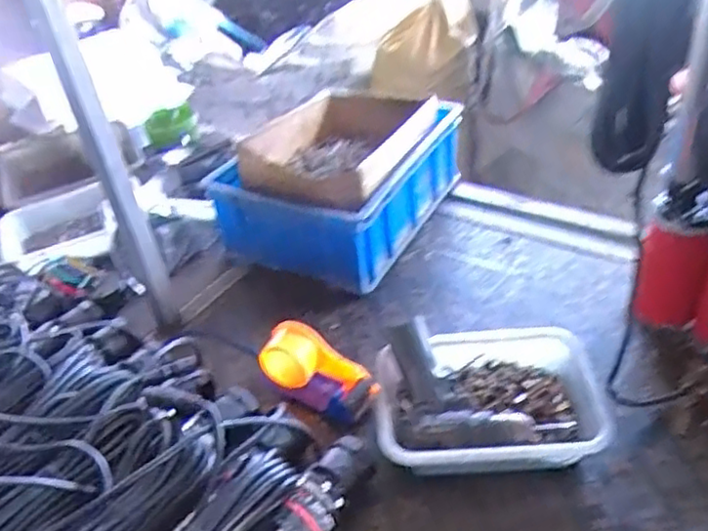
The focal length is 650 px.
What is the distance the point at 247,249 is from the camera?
1119 mm

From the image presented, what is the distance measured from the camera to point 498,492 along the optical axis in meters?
0.721

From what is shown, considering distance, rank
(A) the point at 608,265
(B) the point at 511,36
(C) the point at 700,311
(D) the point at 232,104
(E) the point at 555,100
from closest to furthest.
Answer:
(C) the point at 700,311 → (A) the point at 608,265 → (E) the point at 555,100 → (B) the point at 511,36 → (D) the point at 232,104

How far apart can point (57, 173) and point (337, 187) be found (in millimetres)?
734

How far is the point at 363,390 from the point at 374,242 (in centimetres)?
26.6

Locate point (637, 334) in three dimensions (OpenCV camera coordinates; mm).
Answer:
(390, 95, 894)

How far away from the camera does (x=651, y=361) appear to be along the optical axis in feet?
2.901

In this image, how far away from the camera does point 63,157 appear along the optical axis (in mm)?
1392

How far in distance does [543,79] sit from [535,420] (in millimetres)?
1514

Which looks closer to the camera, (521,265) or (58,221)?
(521,265)

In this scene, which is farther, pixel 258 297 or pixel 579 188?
pixel 579 188

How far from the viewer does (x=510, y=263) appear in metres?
1.073

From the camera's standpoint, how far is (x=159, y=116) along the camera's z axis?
5.037 feet

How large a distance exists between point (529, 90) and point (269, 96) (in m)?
1.071

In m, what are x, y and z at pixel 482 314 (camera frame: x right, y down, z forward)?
(0.194, 0.074, 0.977)

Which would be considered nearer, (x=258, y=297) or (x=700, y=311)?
(x=700, y=311)

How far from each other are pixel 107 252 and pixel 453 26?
169.4 cm

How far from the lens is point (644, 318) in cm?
89.7

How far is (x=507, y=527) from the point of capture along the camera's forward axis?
0.688 metres

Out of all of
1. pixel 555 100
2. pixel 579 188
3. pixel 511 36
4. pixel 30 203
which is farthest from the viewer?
pixel 511 36

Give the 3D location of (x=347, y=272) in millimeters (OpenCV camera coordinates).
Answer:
(-11, 12, 1036)

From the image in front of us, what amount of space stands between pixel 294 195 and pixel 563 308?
44.8cm

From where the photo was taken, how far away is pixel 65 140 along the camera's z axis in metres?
1.374
